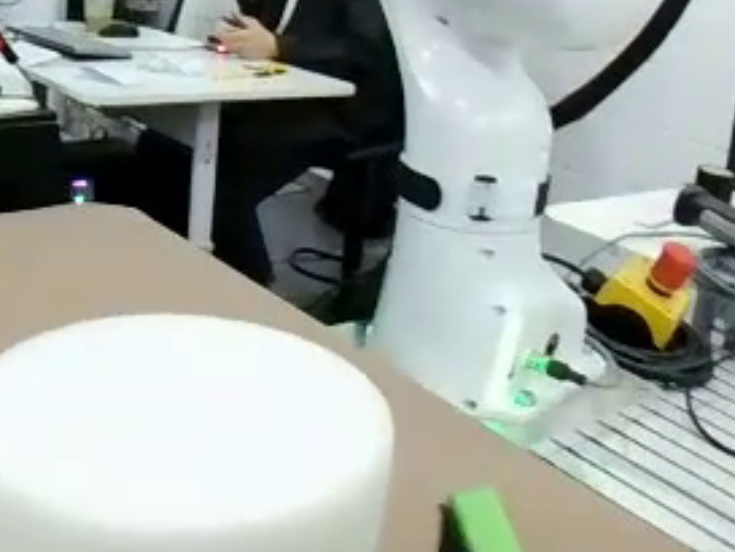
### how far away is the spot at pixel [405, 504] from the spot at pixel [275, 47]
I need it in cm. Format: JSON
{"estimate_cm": 192.0}

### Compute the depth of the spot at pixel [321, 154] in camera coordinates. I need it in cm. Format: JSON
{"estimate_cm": 235.5}

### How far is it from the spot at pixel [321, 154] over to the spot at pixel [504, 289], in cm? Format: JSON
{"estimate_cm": 167.3}

